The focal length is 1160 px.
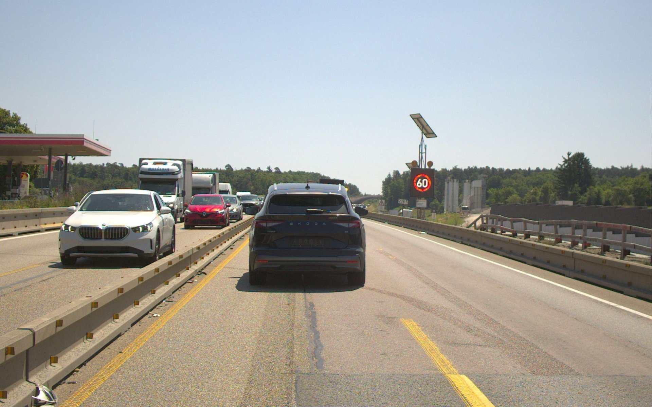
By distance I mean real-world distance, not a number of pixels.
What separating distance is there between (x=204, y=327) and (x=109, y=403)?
4785 millimetres

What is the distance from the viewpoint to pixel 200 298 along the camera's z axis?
16206mm

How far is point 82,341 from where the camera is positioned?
32.3 feet

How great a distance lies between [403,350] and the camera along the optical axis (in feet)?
36.2

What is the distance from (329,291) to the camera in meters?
17.6

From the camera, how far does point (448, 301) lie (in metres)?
16.2

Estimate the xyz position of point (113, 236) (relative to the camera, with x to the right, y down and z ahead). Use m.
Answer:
(-4.10, 0.73, 22.70)

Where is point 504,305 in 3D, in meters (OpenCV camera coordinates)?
(2.46, 1.44, 15.82)

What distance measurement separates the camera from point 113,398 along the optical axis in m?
8.63

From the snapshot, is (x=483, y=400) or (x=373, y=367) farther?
(x=373, y=367)

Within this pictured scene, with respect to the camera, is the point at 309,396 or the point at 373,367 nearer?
the point at 309,396

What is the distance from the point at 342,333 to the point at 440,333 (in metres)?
1.06

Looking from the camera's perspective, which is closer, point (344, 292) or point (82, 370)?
point (82, 370)

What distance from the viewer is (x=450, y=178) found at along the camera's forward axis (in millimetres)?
65929

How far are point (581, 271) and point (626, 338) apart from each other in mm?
10177

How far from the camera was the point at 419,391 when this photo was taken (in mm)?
8711

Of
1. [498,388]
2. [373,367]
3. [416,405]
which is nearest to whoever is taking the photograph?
[416,405]

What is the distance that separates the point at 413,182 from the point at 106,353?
55916 mm

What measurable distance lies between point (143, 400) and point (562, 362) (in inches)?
160

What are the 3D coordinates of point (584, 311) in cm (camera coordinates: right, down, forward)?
(342, 146, 1525)

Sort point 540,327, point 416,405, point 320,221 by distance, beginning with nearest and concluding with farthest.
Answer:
point 416,405
point 540,327
point 320,221

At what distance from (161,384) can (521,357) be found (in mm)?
3626

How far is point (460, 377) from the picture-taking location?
31.2 feet
